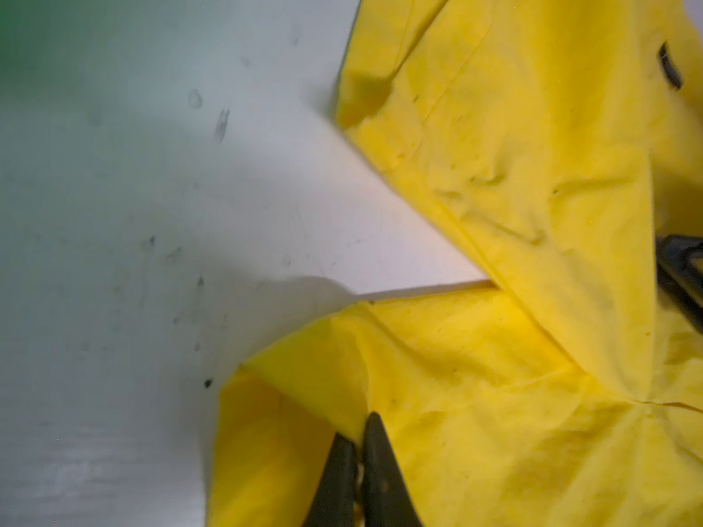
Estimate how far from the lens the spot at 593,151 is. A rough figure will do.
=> The spot at 593,151 lies at roughly 16 centimetres from the camera.
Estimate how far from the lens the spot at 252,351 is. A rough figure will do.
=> The spot at 252,351 lies at roughly 11 centimetres from the camera.
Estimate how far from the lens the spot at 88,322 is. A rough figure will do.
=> The spot at 88,322 lies at roughly 9 centimetres from the camera.
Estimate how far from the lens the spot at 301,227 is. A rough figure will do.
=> The spot at 301,227 lies at roughly 11 centimetres from the camera.
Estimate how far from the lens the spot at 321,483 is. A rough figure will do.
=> The spot at 321,483 lies at roughly 7 centimetres from the camera.
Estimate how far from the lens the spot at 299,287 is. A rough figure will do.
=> The spot at 299,287 lies at roughly 11 centimetres from the camera.
